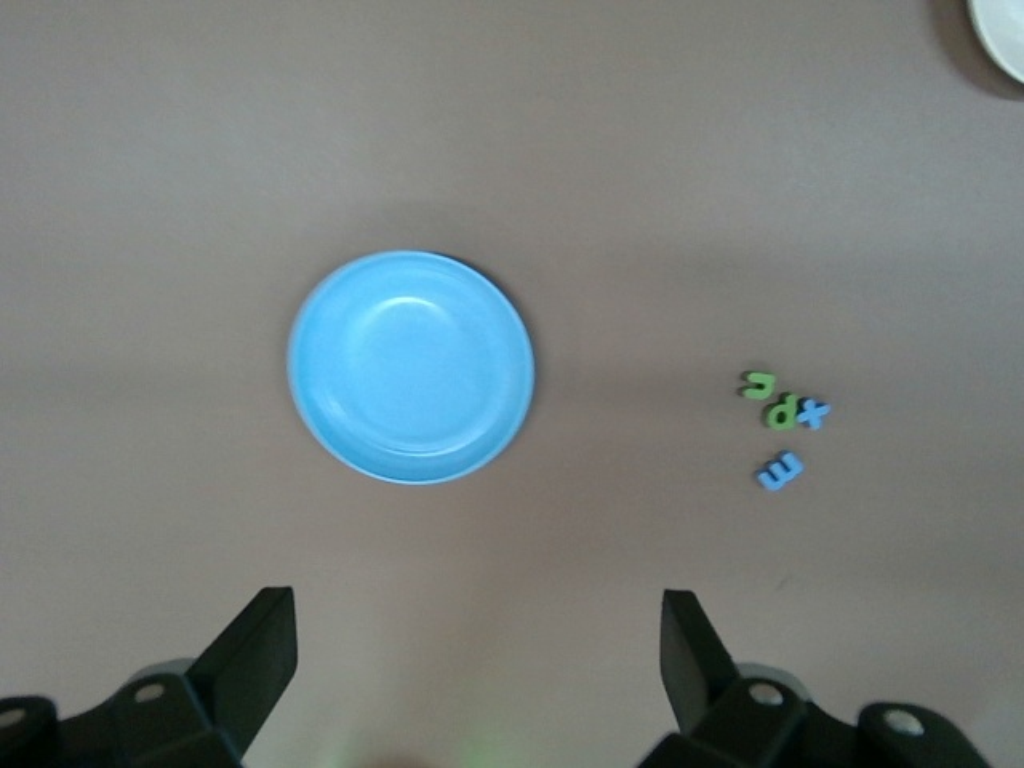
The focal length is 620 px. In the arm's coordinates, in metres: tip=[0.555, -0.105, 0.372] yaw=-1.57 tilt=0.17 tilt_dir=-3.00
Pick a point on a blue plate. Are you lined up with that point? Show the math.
Blue plate: at (412, 365)
Spot straight below the gripper: (492, 350)
Error right in the picture ~ -0.069 m
Error up in the picture ~ -0.011 m
Picture right, in the arm's axes = (cos(yaw), sin(yaw)) = (cos(-1.57), sin(-1.57)) = (0.001, -1.000)
Picture up, in the arm's axes = (-sin(yaw), cos(yaw)) = (1.000, 0.001)
Move = error right * picture right + error up * picture up = -0.069 * (0.001, -1.000) + (-0.011) * (1.000, 0.001) = (-0.011, 0.069) m
Target = tip + move = (0.555, -0.105) + (-0.011, 0.069) = (0.544, -0.036) m
Distance to move = sqrt((-0.011)**2 + 0.069**2) = 0.070 m
Lined up (within 0.02 m)? 0.070 >= 0.02, so no
